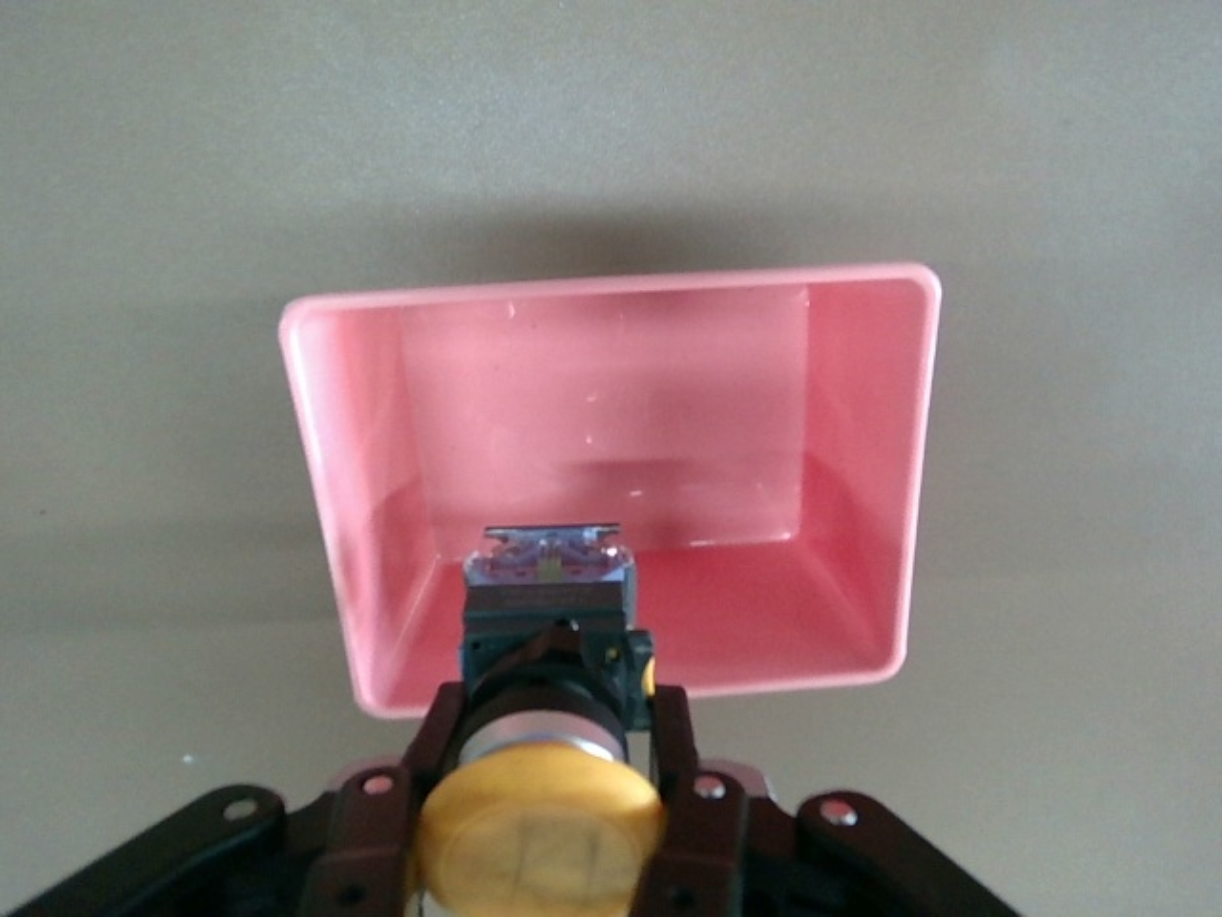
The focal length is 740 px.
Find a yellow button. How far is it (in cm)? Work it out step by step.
Pixel: (541, 830)
Edge pixels: (421, 830), (659, 830)
Size in pixels = 659 − 421 = 238 px
True size ≈ 3.4 cm
Depth = focal length × true size / size in pixels = 740 × 3.4 / 238 = 10.6 cm
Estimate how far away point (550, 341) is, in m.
0.23
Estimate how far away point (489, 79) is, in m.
0.21
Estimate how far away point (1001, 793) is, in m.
0.31
